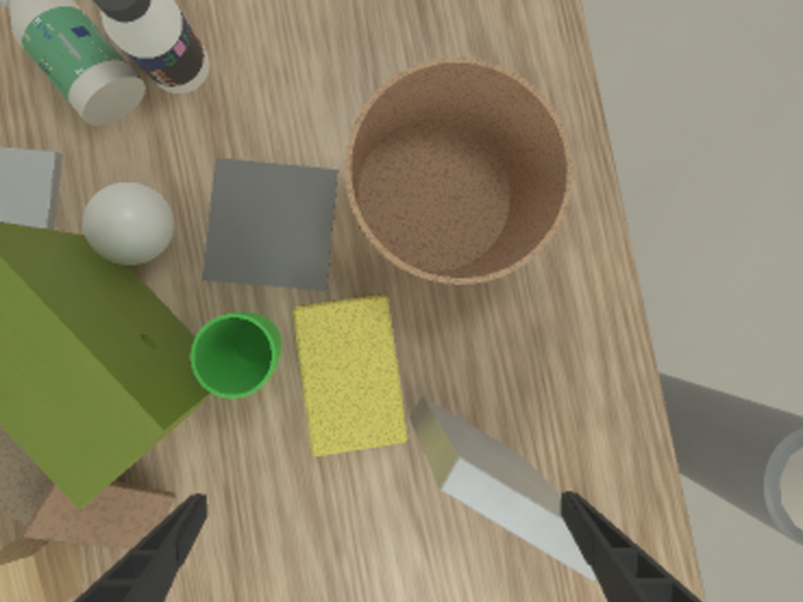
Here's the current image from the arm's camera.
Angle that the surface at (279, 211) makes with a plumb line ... 90 deg
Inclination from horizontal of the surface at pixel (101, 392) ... 0 deg
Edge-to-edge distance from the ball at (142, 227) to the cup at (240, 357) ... 6.6 cm
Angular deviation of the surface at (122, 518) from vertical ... 54 deg
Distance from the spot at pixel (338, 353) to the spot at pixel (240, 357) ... 7.5 cm
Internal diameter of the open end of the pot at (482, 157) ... 12.6 cm
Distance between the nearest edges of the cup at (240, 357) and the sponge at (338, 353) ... 1.0 cm
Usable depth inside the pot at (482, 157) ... 9.1 cm
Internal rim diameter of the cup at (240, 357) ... 4.5 cm
